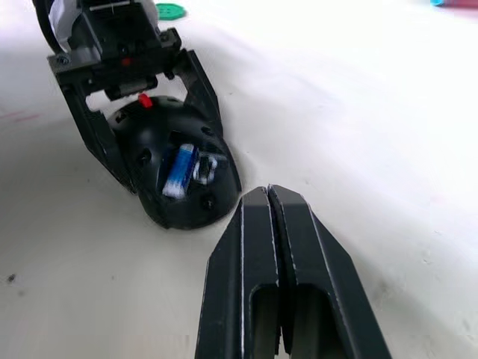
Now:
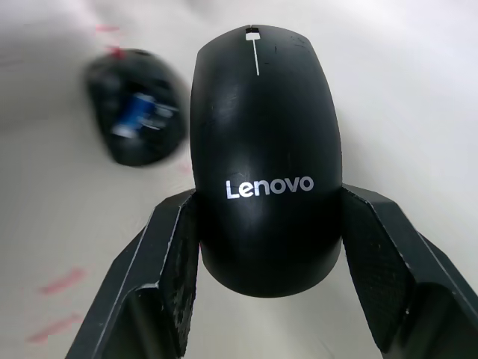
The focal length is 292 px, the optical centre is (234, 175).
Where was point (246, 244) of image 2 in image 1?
moved
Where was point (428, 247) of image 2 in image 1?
on the gripper
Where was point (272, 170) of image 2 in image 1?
moved
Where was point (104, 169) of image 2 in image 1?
[147, 235]
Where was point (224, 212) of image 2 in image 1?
moved
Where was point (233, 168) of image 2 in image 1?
moved
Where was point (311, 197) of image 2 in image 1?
moved
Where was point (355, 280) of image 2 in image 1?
on the gripper
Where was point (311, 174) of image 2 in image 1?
moved
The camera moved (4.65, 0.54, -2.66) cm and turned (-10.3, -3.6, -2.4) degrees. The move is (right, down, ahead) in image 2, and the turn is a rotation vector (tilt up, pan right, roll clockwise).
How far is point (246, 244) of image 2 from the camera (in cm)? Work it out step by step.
In image 1: it moved, so can't triangulate
Depth by eye: about 8.2 cm
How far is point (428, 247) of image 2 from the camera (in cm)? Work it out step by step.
In image 1: it moves with the camera, so can't triangulate
Depth by eye: about 5.9 cm
